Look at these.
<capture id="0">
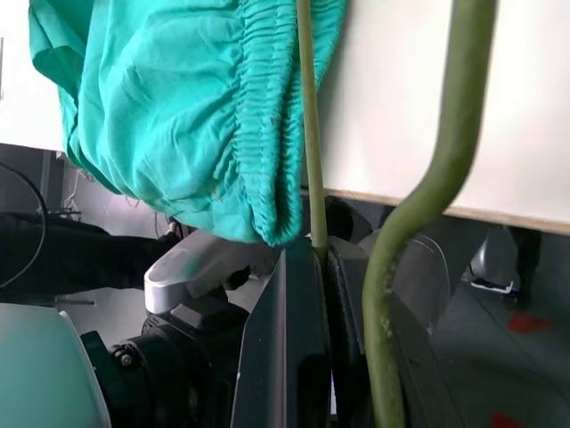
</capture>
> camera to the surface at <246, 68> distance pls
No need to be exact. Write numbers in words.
fourteen centimetres
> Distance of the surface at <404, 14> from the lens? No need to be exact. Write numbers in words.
eleven centimetres
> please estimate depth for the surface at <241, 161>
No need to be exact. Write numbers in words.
fourteen centimetres
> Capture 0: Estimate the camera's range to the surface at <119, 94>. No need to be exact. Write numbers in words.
nineteen centimetres
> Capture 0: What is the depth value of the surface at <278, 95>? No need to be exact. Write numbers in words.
thirteen centimetres
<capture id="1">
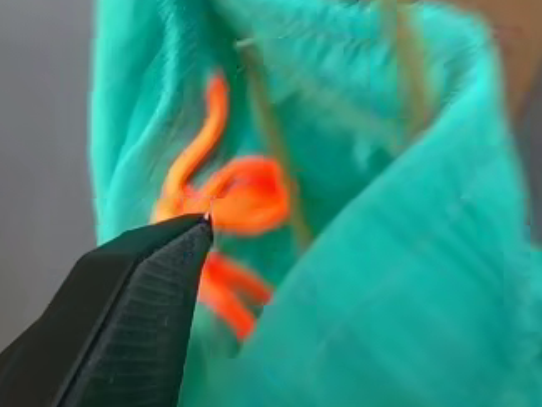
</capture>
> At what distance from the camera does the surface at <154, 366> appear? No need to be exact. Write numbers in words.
eight centimetres
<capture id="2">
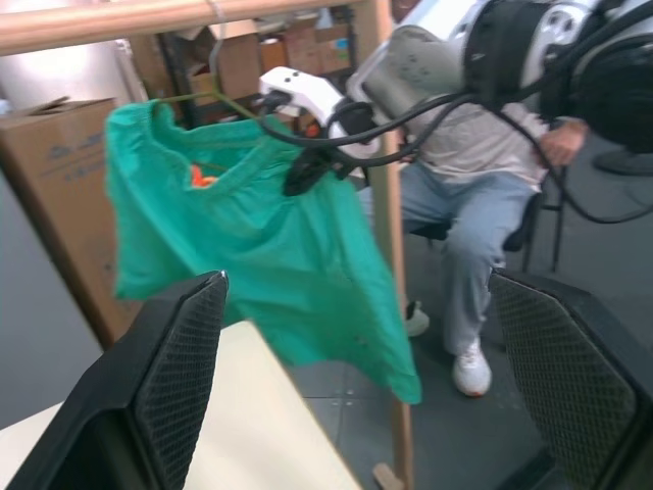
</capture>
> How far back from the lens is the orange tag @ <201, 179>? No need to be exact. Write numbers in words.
forty-four centimetres
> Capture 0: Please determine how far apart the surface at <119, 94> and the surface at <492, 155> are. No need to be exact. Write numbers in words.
eighteen centimetres
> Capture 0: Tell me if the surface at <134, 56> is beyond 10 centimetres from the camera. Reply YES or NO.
YES
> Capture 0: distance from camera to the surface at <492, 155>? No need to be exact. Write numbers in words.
ten centimetres
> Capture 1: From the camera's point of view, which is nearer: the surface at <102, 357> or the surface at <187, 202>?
the surface at <102, 357>
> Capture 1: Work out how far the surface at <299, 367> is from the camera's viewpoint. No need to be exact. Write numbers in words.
nine centimetres
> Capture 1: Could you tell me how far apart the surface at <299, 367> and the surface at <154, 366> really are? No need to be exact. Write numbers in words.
two centimetres
